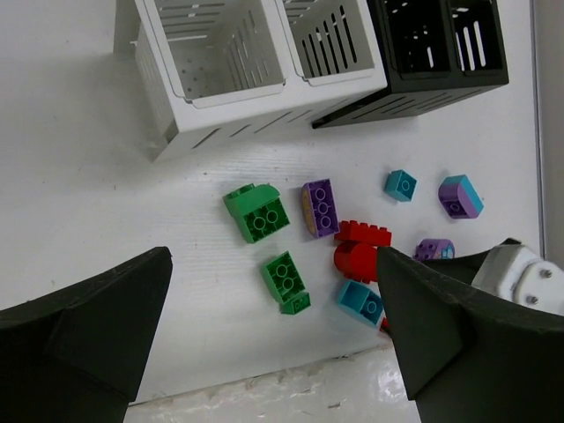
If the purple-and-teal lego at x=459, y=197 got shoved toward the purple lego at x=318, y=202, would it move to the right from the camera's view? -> no
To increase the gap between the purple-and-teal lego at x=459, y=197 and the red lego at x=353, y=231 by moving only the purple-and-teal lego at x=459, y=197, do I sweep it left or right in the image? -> right
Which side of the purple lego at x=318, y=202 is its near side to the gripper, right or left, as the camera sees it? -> left
